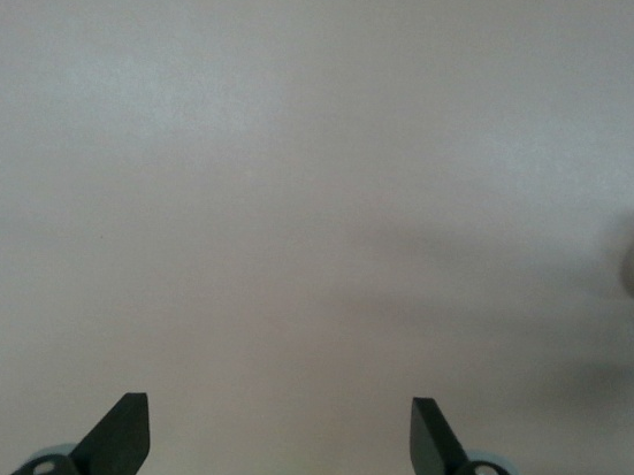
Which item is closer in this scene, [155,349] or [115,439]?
[115,439]

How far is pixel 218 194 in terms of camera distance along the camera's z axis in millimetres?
606

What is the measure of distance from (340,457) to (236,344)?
24.0cm

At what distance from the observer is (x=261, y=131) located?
0.594m

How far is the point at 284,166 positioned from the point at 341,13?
20.4cm

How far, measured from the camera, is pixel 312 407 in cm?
65.9

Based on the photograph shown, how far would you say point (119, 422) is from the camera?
125mm

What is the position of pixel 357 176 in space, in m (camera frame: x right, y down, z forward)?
(0.054, -0.082, 0.605)

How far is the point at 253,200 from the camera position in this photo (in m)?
0.608

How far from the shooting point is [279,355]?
2.114ft

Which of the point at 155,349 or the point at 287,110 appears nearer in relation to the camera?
the point at 287,110

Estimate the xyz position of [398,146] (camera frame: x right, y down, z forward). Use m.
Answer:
(0.108, -0.121, 0.600)

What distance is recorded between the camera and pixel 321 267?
0.624 m

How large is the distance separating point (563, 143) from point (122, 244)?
0.615 metres

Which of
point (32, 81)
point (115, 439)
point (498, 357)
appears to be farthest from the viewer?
point (498, 357)

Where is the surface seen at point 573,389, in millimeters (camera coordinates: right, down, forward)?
(382, 226, 658)

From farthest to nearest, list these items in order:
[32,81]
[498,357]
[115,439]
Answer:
1. [498,357]
2. [32,81]
3. [115,439]

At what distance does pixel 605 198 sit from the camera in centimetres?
61.4

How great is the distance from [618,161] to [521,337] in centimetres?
27.3

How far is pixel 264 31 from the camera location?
57.4 centimetres

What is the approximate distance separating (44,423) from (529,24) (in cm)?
88.7

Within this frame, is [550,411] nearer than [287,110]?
No

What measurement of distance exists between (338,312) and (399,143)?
0.812ft
